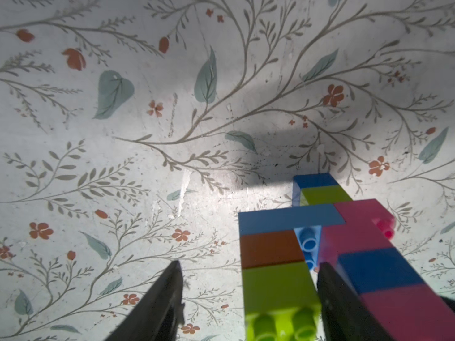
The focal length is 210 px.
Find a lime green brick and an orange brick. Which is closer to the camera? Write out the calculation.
Lime green brick: at (282, 303), depth ≈ 8.4 cm
Orange brick: at (265, 249), depth ≈ 10.6 cm
Depths: 8.4 < 10.6
Closer: lime green brick
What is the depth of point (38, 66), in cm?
12.2
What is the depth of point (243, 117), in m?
0.149
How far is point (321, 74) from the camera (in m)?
0.146
